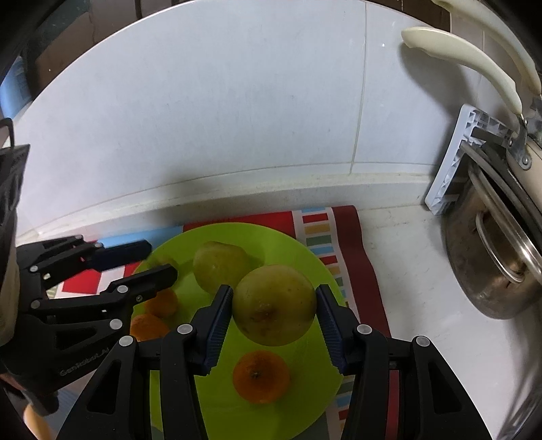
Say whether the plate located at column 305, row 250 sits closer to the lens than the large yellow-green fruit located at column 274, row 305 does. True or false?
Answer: false
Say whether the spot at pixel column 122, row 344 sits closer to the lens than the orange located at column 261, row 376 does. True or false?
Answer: true
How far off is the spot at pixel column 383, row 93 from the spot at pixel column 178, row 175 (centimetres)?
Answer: 23
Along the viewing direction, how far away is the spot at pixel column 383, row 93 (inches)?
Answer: 6
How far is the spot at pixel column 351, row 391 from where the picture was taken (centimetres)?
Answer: 13
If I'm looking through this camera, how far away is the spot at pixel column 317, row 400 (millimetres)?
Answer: 112
